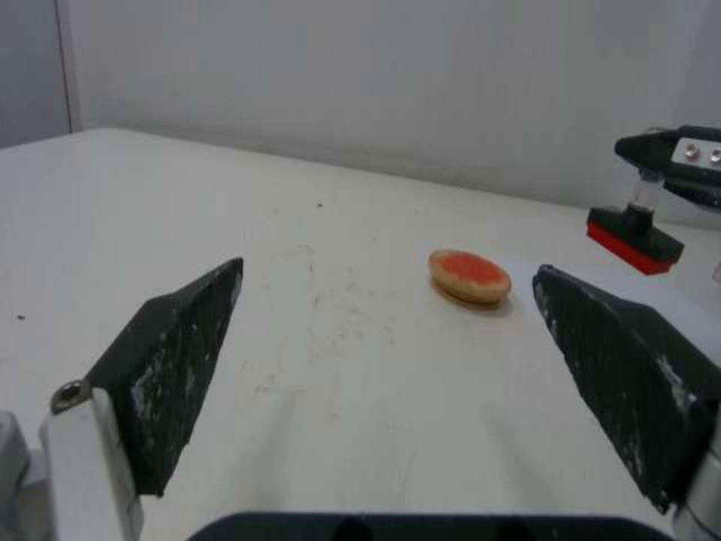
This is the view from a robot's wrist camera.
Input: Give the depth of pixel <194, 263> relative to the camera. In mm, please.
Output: It's about 263 mm away.
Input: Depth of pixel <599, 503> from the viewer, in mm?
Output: Estimated at 148 mm.
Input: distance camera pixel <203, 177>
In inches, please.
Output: The depth is 16.7 in.
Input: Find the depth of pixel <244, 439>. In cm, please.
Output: 15.1 cm.
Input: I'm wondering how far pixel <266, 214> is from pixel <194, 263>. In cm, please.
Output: Somewhere around 11.0 cm.
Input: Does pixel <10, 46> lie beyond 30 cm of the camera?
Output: Yes.
